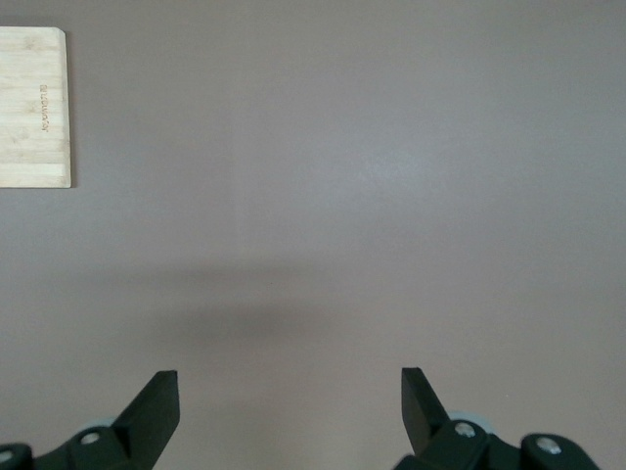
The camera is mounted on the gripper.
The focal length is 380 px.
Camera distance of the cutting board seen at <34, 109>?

Approximately 57.8 cm.

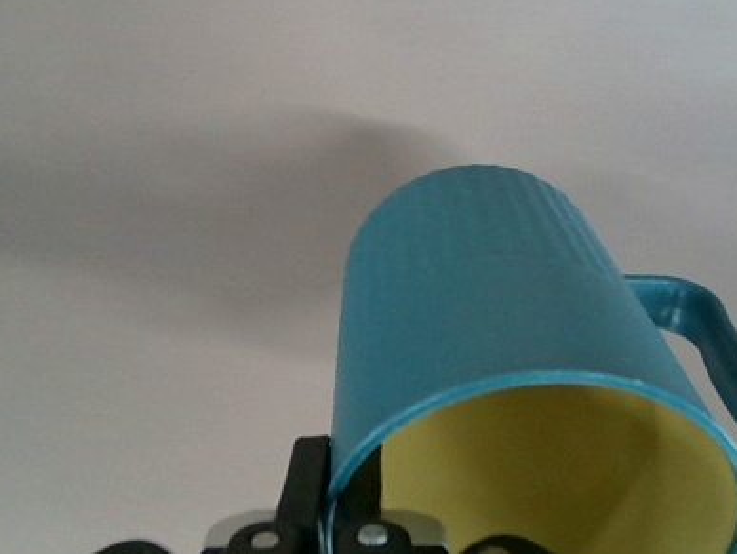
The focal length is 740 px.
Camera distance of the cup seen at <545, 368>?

Approximately 12.9 cm.

